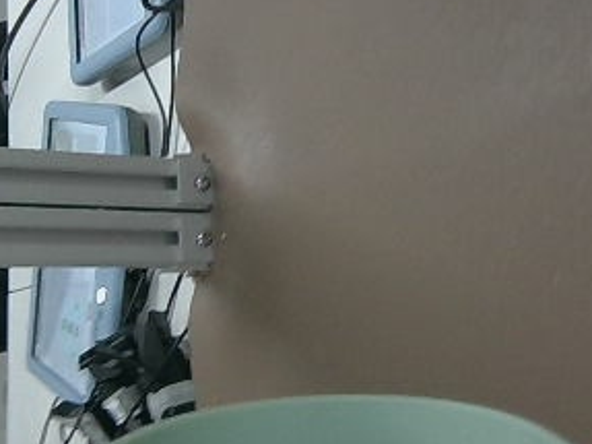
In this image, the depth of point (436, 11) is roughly 41.8 cm.
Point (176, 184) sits 56.6 cm from the camera.
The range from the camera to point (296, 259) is 50.4 cm.
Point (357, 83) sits 46.4 cm from the camera.
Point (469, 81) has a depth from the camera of 40.1 cm.
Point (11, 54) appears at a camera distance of 125.3 cm.
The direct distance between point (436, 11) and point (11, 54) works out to 95.3 cm.
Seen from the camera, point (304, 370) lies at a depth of 49.6 cm.
